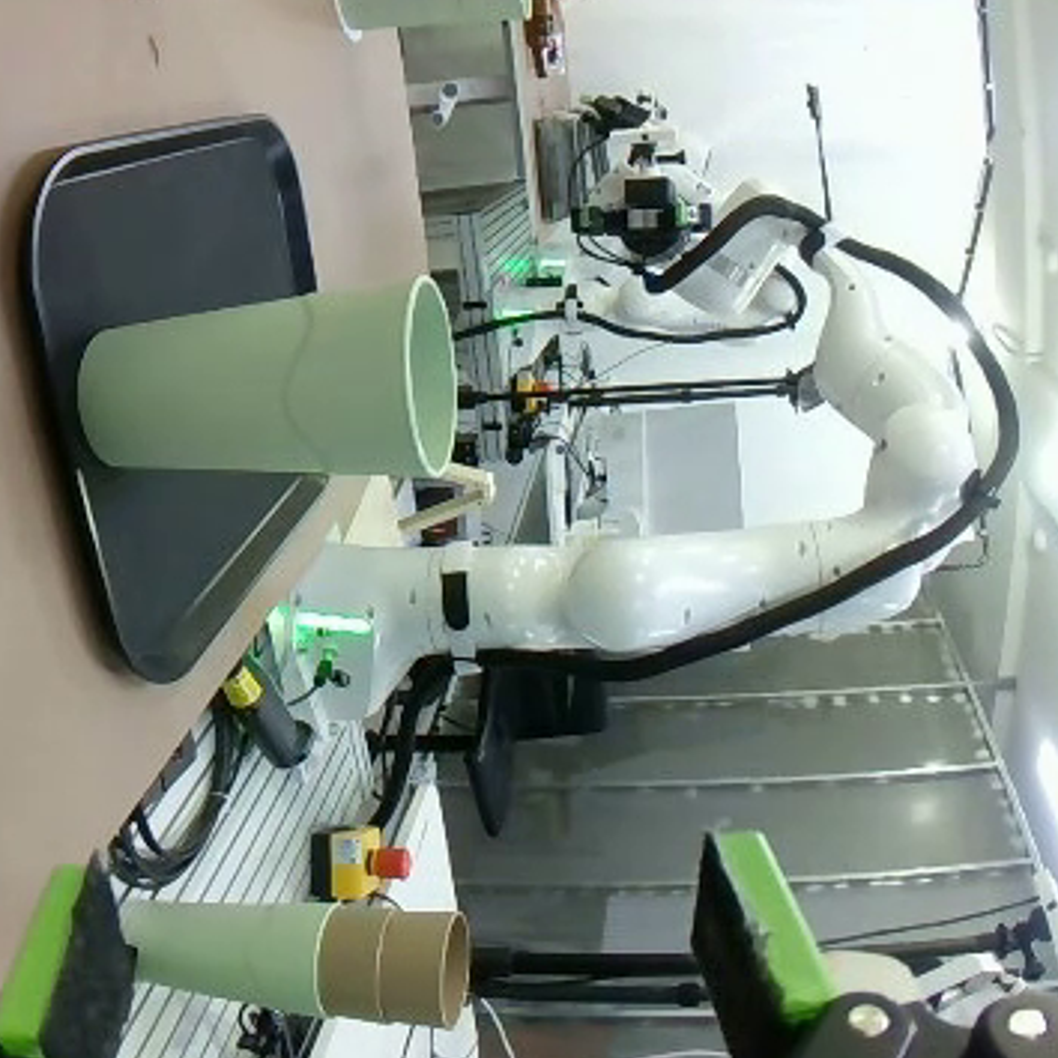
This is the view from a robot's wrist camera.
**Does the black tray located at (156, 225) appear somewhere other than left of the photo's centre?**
no

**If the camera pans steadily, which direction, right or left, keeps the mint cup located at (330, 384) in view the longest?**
left

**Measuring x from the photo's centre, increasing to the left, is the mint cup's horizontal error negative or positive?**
positive

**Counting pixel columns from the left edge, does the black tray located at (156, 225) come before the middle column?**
yes

